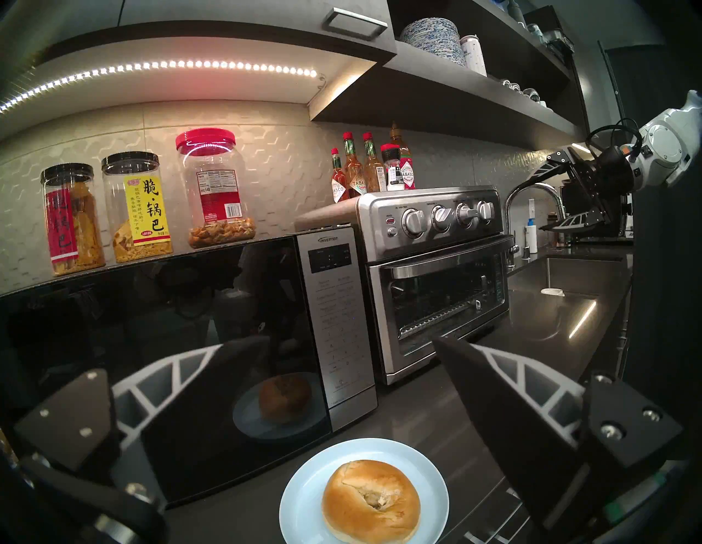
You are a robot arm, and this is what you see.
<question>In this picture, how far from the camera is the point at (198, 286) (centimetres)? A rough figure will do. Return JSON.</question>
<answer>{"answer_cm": 27}</answer>
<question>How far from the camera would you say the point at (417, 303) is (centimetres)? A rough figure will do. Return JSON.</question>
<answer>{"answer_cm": 50}</answer>
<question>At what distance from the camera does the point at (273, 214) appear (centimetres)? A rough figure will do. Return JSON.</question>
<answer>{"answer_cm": 70}</answer>
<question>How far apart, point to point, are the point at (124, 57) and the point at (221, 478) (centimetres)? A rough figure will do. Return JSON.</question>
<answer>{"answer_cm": 64}</answer>
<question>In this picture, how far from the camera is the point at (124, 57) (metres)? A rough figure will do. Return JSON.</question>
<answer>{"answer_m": 0.32}</answer>
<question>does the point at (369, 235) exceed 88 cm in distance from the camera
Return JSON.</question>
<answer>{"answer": false}</answer>
